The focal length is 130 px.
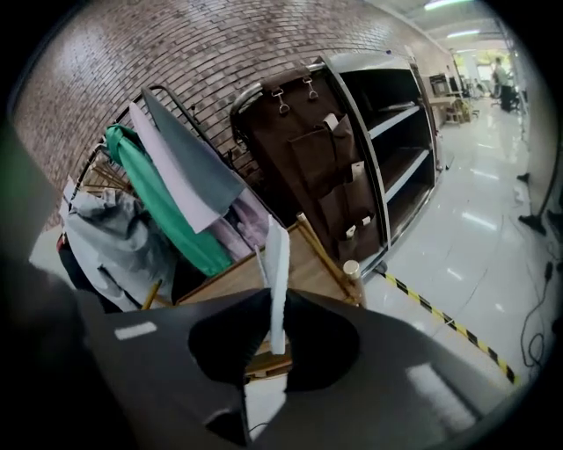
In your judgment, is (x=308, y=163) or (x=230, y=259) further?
(x=230, y=259)

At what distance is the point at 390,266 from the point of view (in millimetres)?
693

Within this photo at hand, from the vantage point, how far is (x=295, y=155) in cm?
33.8

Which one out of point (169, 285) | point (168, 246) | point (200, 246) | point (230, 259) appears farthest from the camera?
point (168, 246)

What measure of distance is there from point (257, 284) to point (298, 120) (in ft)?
1.538

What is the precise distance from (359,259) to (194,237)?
726 millimetres

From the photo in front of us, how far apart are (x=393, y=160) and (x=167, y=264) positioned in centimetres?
158.1

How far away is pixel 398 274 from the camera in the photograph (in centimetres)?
63.8

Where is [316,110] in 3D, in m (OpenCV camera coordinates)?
(0.106, -0.337, 0.315)

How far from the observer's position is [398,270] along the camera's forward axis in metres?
0.655

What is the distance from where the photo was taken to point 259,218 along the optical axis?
1.642ft

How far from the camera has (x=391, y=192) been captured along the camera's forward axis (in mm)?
535

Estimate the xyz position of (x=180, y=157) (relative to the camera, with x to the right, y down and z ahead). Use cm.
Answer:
(-27.3, -18.3, 29.3)

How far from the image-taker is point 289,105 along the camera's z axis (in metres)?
0.288

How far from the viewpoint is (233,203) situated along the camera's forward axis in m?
0.493

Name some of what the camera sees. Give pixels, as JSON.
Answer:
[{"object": "wooden table", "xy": [310, 265]}, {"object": "slipper", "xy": [276, 272]}, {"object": "dark metal shelf", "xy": [398, 145]}]

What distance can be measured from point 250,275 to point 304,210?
277 mm

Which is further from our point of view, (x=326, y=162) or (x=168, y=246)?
(x=168, y=246)
